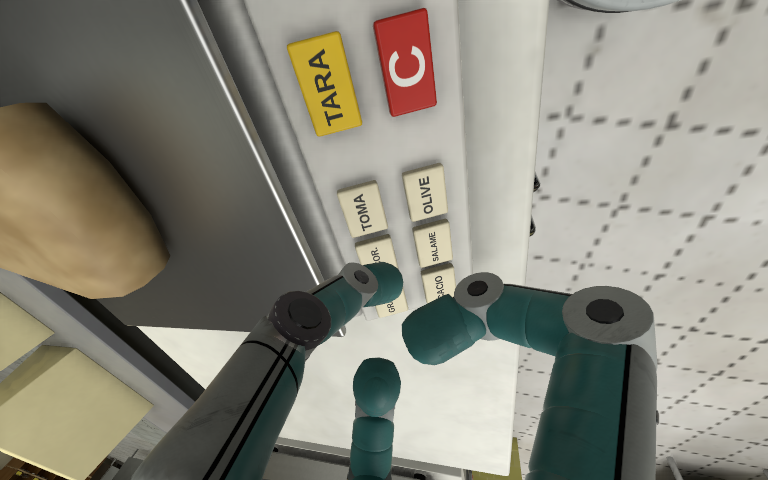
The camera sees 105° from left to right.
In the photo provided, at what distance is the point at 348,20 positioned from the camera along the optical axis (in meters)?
0.16

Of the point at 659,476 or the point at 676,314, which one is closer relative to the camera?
the point at 676,314

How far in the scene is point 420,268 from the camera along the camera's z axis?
268 mm

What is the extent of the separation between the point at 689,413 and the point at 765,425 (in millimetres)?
371

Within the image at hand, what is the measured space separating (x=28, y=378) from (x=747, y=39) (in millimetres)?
1985

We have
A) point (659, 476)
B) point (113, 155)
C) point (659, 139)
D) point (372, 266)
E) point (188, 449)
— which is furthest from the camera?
point (659, 476)

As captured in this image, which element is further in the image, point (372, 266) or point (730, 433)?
point (730, 433)

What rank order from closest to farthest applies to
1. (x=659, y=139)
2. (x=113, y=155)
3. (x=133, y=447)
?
(x=113, y=155) < (x=659, y=139) < (x=133, y=447)

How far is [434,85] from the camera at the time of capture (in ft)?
0.59

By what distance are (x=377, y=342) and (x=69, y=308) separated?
68.2cm

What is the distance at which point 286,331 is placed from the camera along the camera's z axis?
0.219 ft

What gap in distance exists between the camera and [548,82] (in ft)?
3.08

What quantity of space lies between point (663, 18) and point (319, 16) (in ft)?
3.68

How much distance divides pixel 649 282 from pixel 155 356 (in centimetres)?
186.7

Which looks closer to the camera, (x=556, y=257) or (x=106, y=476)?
(x=556, y=257)

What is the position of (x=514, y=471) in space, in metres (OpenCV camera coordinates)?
(1.005, 1.783, 2.287)

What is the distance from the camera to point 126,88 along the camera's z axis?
6.48 inches

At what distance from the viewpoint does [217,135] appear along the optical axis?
171mm

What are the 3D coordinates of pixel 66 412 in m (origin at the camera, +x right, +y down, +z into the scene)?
(-0.781, 0.424, 0.731)

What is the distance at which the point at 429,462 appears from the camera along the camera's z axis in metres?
0.72

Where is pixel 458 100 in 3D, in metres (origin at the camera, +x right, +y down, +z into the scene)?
(0.048, -0.091, 0.193)

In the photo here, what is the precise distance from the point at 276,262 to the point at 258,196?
58 mm

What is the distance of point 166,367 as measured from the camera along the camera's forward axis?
849 mm
